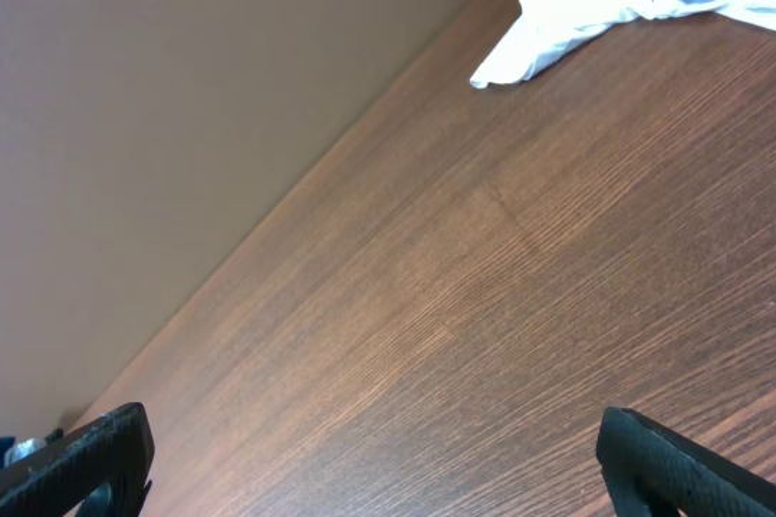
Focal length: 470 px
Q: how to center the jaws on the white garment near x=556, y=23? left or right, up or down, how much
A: Relative to where the gripper currently aims, the white garment near x=556, y=23 lies 13.6 cm to the right and 8.8 cm up.
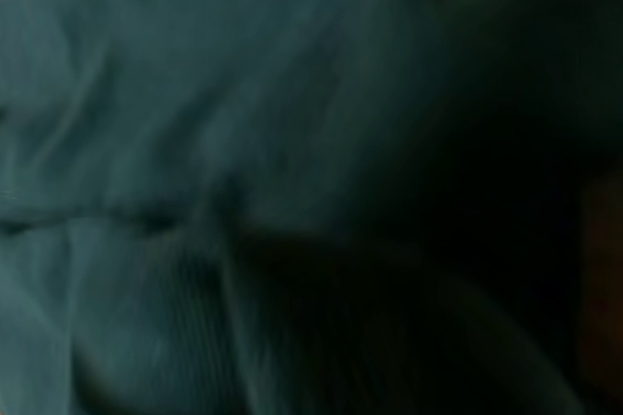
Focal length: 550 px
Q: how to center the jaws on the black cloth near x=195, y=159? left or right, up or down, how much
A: Relative to where the gripper currently aims, the black cloth near x=195, y=159 lies 1.0 cm to the left and 1.2 cm up.
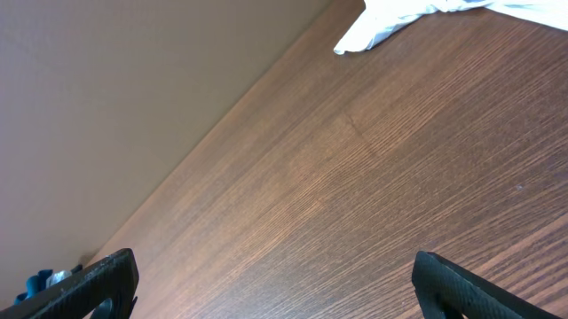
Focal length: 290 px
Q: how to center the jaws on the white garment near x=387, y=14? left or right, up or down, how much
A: Relative to where the gripper currently aims, the white garment near x=387, y=14 lies 13.6 cm to the right and 8.8 cm up.
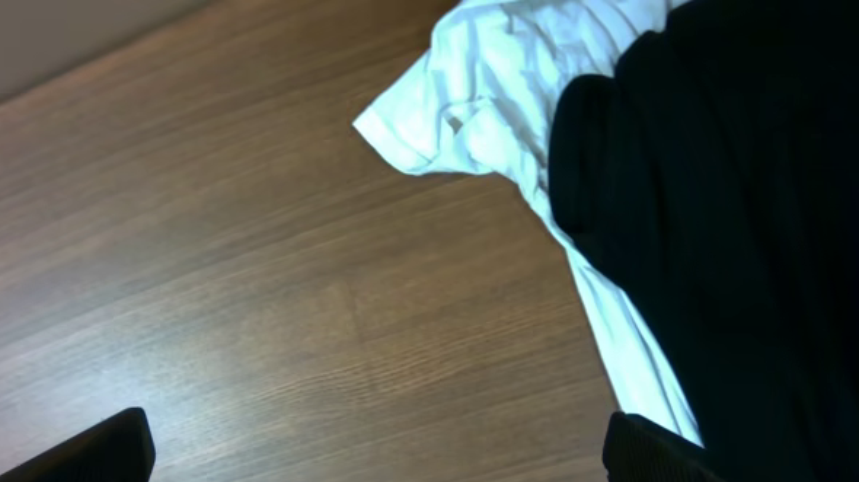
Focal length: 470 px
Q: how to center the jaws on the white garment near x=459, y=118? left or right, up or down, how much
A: Relative to where the gripper currently aims, the white garment near x=459, y=118 lies 5.3 cm to the right and 1.9 cm up.
